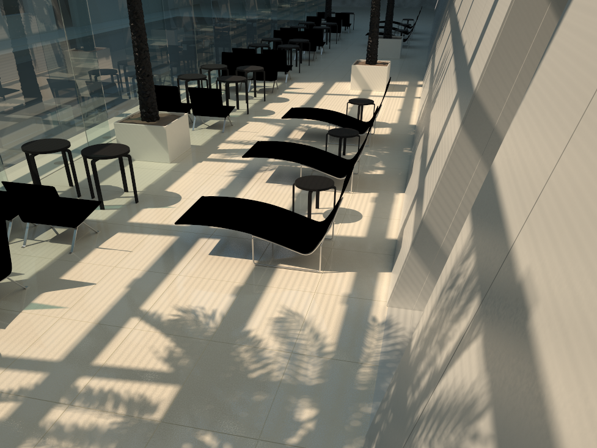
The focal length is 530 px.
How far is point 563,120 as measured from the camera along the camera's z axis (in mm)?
2011

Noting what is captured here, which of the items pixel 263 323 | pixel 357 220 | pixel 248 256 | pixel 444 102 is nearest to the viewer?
pixel 263 323

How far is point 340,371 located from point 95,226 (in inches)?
174

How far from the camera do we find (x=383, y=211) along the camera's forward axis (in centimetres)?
810

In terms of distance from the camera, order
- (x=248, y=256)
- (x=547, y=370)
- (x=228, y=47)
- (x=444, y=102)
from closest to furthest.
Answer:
(x=547, y=370) → (x=248, y=256) → (x=444, y=102) → (x=228, y=47)

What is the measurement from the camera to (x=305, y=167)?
32.3 ft

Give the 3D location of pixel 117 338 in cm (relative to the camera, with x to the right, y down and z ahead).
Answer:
(-177, 111, 510)

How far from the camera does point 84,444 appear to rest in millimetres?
3836

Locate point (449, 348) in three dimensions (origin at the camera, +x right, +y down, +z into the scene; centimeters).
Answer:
(70, 57, 240)

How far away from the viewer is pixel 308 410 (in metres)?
4.22

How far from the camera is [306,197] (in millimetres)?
8568

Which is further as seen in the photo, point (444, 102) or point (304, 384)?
point (444, 102)

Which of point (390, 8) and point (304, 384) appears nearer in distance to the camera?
point (304, 384)

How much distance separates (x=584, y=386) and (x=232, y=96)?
14.7m

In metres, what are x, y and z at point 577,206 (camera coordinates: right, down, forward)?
(0.80, -0.05, 1.57)

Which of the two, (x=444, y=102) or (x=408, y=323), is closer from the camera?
(x=408, y=323)

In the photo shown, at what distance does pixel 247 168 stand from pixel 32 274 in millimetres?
4445

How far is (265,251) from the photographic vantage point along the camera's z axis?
684 cm

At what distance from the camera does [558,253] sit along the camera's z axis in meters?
1.57

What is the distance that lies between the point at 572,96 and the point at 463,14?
8.03m

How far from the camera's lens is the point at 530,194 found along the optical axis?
206 centimetres

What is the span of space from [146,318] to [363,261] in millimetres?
2717

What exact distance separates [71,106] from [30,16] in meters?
1.52
